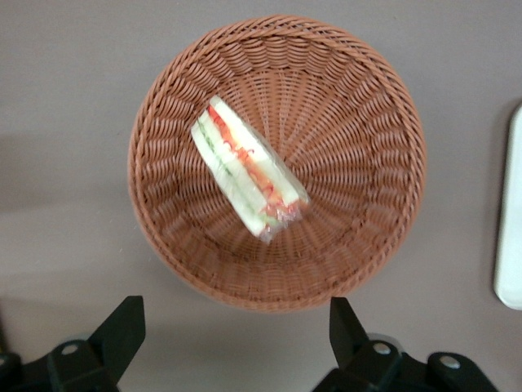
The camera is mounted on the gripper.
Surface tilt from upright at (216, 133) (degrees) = 40°
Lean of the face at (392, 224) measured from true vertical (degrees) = 25°
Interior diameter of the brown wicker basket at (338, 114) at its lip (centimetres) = 27.2 centimeters
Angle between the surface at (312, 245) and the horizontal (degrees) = 9°
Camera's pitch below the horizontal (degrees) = 77°
